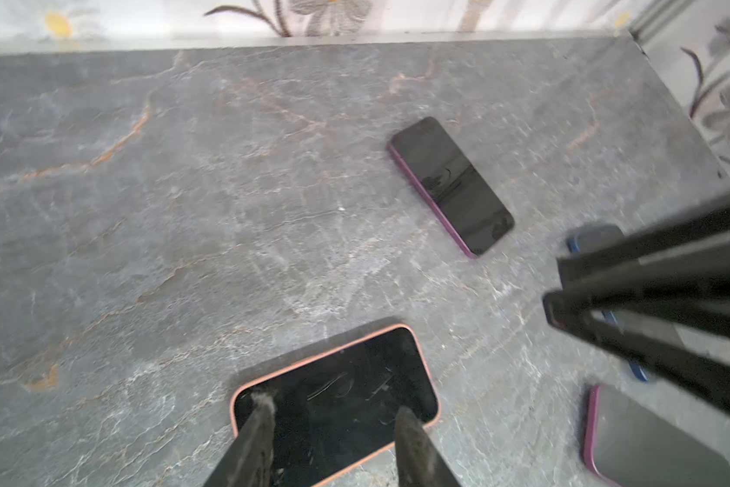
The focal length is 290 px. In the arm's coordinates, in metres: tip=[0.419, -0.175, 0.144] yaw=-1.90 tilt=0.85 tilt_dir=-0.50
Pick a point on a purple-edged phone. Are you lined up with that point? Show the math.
Purple-edged phone: at (452, 185)
Spot straight below the gripper: (295, 395)
Offset right in the image ≈ 0.153 m
Offset up in the image ≈ 0.181 m
Image right, in the arm's axes = (cos(yaw), sin(yaw)) = (cos(-1.90), sin(-1.90)) = (-0.323, -0.946)
Image up, in the arm's axes = (-sin(yaw), cos(yaw)) = (0.946, -0.323)
Move = offset right × image right + offset up × image up = 0.153 × (-0.323, -0.946) + 0.181 × (0.946, -0.323) = (0.122, -0.203) m
Goal = tip + move = (0.419, -0.175) + (0.122, -0.203) = (0.541, -0.378) m
Distance to move = √(0.122² + (-0.203)²) = 0.237 m
Lined up (within 0.02 m)? 0.237 ≥ 0.02, so no
